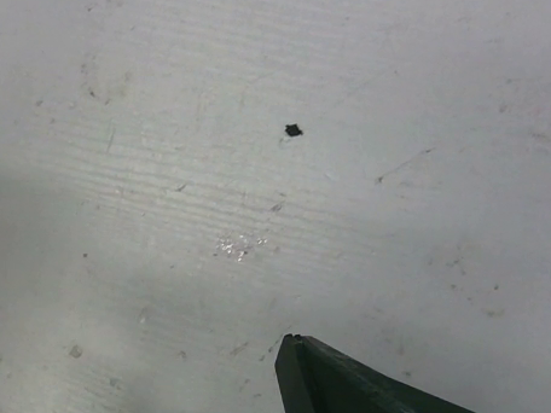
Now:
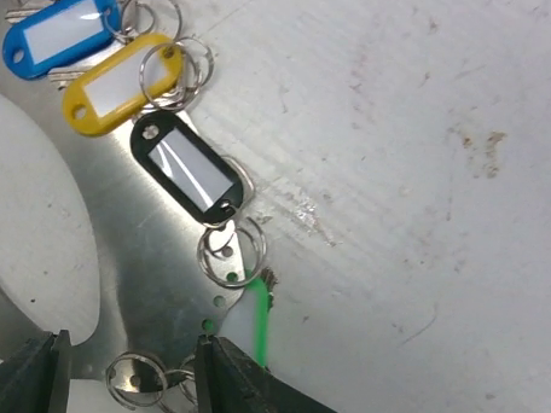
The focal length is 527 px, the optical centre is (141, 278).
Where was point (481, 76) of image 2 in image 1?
out of view
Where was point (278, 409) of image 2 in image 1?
on the gripper
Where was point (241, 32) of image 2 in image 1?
out of view
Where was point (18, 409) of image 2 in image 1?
on the gripper
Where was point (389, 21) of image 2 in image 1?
out of view
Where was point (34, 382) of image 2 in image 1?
on the gripper
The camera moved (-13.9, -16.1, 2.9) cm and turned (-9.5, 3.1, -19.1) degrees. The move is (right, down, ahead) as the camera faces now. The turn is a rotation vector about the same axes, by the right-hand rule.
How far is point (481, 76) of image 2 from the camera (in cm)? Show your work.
Match in image 1: out of view, so can't triangulate
Depth ≈ 17.2 cm
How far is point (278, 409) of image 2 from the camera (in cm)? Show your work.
Match in image 1: it moves with the camera, so can't triangulate
Depth ≈ 8.8 cm
